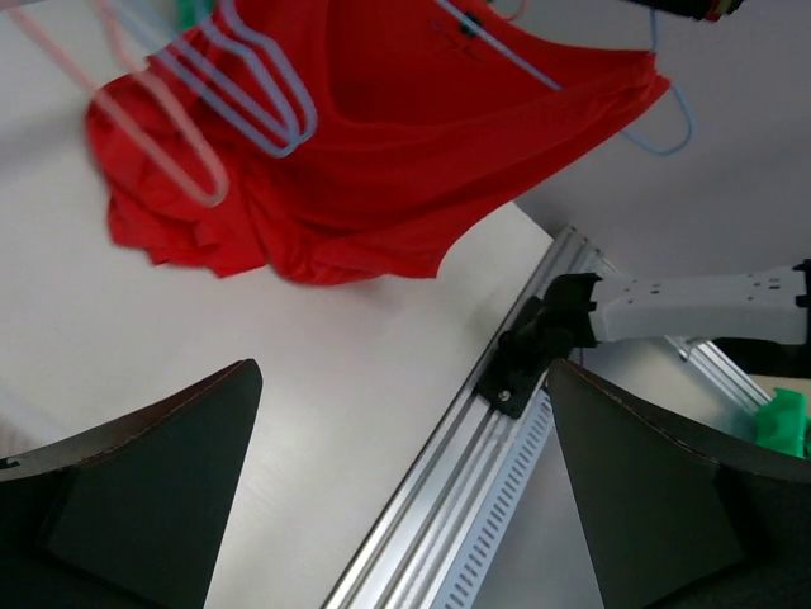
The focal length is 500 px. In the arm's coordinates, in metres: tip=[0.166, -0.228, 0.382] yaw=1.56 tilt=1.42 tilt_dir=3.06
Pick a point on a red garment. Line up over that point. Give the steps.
Red garment: pixel (437, 132)
Going straight down, the gripper lands at: (236, 518)
Error right in the picture ≈ 0.091 m
Error up in the picture ≈ 0.295 m
Picture right, in the arm's axes = (cos(yaw), sin(yaw)) = (cos(1.56), sin(1.56)) = (0.011, 1.000)
Picture up, in the arm's axes = (-sin(yaw), cos(yaw)) = (-1.000, 0.011)
Move = error right * picture right + error up * picture up = 0.091 * (0.011, 1.000) + 0.295 * (-1.000, 0.011) = (-0.294, 0.094) m
Target = tip + move = (0.166, -0.228) + (-0.294, 0.094) = (-0.128, -0.134) m
Length of the move = sqrt((-0.294)^2 + 0.094^2) = 0.309 m
Lined up already (within 0.02 m)? 0.309 >= 0.02, so no
